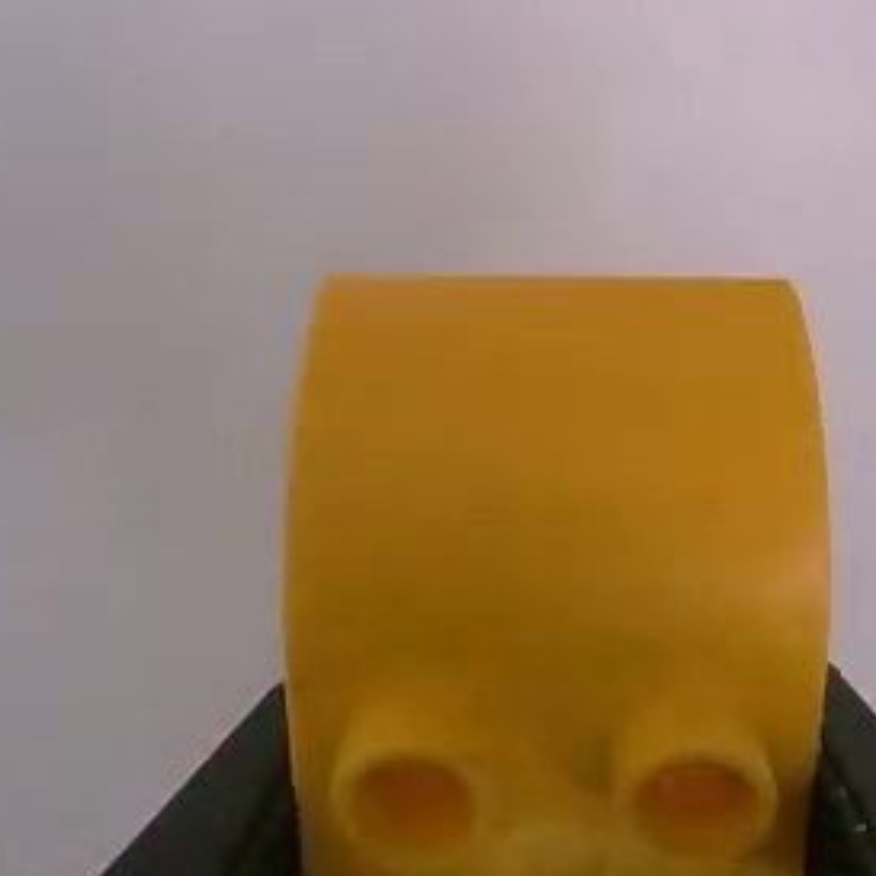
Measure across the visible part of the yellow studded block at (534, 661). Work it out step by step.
True size ≈ 3.3 cm
Opposite edges: (287, 661), (826, 661)
Size in the image = 826 - 287 = 539 px
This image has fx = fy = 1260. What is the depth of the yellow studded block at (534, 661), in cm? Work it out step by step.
Distance = focal length * true size / size in the image = 1260 * 3.3 / 539 = 7.7 cm
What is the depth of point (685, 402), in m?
0.079
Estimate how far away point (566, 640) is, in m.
0.074
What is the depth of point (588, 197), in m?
0.156
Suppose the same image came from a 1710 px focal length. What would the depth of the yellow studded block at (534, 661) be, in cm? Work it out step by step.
Distance = focal length * true size / size in the image = 1710 * 3.3 / 539 = 10.5 cm
